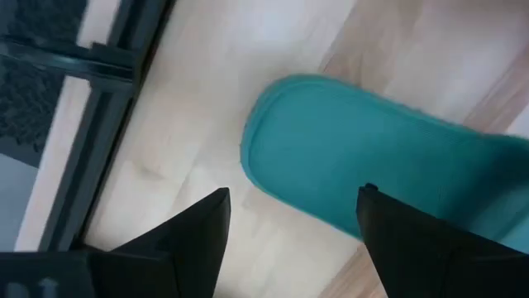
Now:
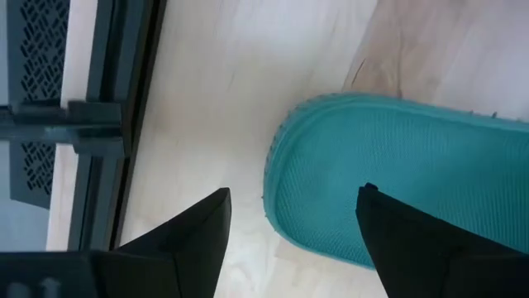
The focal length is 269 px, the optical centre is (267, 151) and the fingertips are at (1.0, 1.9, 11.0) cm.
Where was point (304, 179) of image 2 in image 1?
[275, 137]
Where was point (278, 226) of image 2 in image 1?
[249, 171]
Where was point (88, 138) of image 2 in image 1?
[104, 75]
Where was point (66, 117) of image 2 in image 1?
[88, 55]
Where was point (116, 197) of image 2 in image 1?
[114, 135]
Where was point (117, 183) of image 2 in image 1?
[118, 122]
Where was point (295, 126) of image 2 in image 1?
[273, 93]
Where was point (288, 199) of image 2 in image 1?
[260, 150]
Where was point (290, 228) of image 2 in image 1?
[258, 175]
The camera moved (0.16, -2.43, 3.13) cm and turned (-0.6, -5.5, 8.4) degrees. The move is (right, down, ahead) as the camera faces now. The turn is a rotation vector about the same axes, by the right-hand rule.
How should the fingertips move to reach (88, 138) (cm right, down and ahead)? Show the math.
Match in image 1: (104, 75)
Lens distortion: small
Corrected for the turn = (104, 75) rotated by (0.6, 5.5, -8.4) degrees = (128, 98)
Shift in x = 128 − 88 = 40 px
Pixels from centre = 128 − 267 = -139 px
Depth = (focal length × move right − pixels from centre × move ahead) ÷ shift = (269 × 0.16 − (-139) × 3.13) ÷ 40 = (43.04 − (-435.07)) ÷ 40 = 478.11 ÷ 40 = 12.0 cm
Right of the camera = (x − centre x) × depth ÷ focal length = (88 − 267) × 12.0 ÷ 269 = -8.0 cm
Down from the camera = (y − centre y) × depth ÷ focal length = (138 − 151) × 12.0 ÷ 269 = -0.6 cm
From the fingertips = (right, down, depth) − fingertips = (-8.0, -0.6, 12.0) − (1.0, 1.9, 11.0) = (-9.0, -2.5, 1.0) cm
Between the fingers? no
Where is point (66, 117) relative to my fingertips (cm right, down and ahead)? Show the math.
Match in image 1: (88, 55)
Lens distortion: small
Corrected for the turn = (88, 55) rotated by (0.6, 5.5, -8.4) degrees = (111, 81)
Shift in x = 111 − 66 = 45 px
Pixels from centre = 111 − 267 = -156 px
Depth = (focal length × move right − pixels from centre × move ahead) ÷ shift = (269 × 0.16 − (-156) × 3.13) ÷ 45 = (43.04 − (-488.28)) ÷ 45 = 531.32 ÷ 45 = 11.8 cm
Right of the camera = (x − centre x) × depth ÷ focal length = (66 − 267) × 11.8 ÷ 269 = -8.8 cm
Down from the camera = (y − centre y) × depth ÷ focal length = (117 − 151) × 11.8 ÷ 269 = -1.5 cm
From the fingertips = (right, down, depth) − fingertips = (-8.8, -1.5, 11.8) − (1.0, 1.9, 11.0) = (-9.8, -3.4, 0.8) cm
Between the fingers? no
